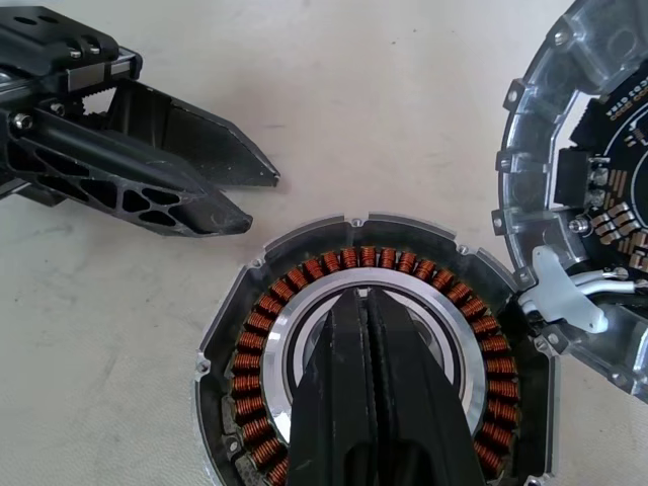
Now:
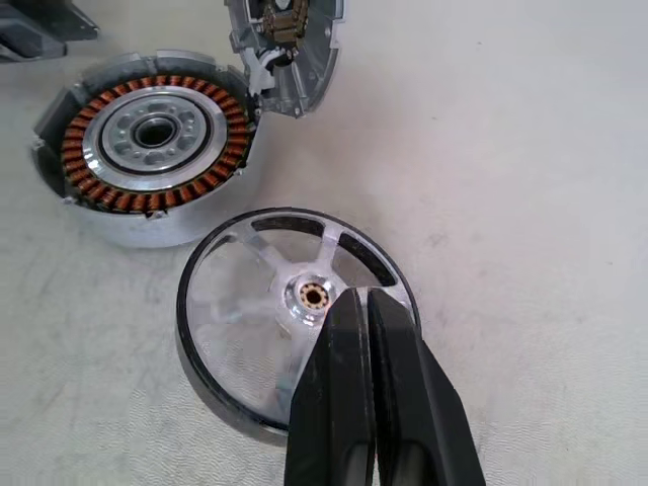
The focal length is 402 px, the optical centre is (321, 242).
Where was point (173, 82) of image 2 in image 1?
[388, 262]
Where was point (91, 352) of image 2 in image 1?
out of view
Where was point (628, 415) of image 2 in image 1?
out of view
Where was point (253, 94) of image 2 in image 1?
[529, 311]
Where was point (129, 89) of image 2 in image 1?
[325, 268]
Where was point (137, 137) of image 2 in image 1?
hidden
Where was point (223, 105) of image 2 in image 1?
[467, 312]
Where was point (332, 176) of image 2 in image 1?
[627, 436]
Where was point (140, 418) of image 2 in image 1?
out of view
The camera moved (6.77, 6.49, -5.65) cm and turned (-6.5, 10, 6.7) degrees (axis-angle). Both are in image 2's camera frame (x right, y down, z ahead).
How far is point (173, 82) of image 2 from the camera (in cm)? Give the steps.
In image 1: (388, 262)
Lens distortion: small
With the camera's turn undone = (388, 262) rotated by (6.5, -10, -6.7) degrees = (317, 213)
Shift in x = 317 − 173 = 144 px
Pixels from centre = 317 − 321 = -4 px
Depth = (focal length × move right − pixels from centre × move ahead) / shift = (402 × 6.77 − (-4) × (-5.65)) / 144 = (2721.54 − 22.6) / 144 = 2698.94 / 144 = 18.7 cm
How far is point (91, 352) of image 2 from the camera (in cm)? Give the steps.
In image 1: out of view, so can't triangulate
Depth by eye ≈ 14.6 cm
